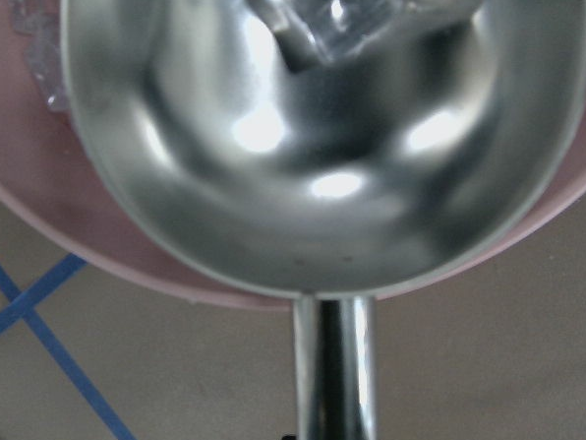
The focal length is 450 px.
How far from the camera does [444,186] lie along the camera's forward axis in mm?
100

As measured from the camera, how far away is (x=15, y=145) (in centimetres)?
13.7

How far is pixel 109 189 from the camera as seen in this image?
9.2 centimetres

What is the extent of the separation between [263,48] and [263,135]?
2.2cm

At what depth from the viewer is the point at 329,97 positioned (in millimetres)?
114

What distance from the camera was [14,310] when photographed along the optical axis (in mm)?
249

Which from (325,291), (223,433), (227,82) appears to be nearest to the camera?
(325,291)

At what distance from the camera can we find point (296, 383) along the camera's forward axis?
9.6 cm

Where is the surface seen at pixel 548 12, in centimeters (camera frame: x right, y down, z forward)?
(5.2, -4.2, 9.1)

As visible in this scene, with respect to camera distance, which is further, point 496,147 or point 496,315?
point 496,315

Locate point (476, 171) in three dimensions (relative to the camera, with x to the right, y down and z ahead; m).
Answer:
(0.039, -0.010, 0.097)

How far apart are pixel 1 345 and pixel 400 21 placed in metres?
0.268

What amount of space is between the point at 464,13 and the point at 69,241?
0.116 metres

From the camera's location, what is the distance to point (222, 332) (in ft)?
0.745

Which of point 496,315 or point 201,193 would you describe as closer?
point 201,193

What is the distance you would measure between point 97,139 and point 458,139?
7.8 centimetres

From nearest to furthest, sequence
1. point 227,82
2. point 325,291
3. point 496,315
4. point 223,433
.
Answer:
point 325,291
point 227,82
point 496,315
point 223,433

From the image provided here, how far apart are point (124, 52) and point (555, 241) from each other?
0.584 ft

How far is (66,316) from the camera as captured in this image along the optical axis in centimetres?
24.3

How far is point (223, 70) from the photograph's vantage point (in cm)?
11.1

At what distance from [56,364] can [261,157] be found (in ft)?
0.684

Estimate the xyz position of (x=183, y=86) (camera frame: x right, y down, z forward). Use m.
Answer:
(-0.026, -0.031, 0.107)
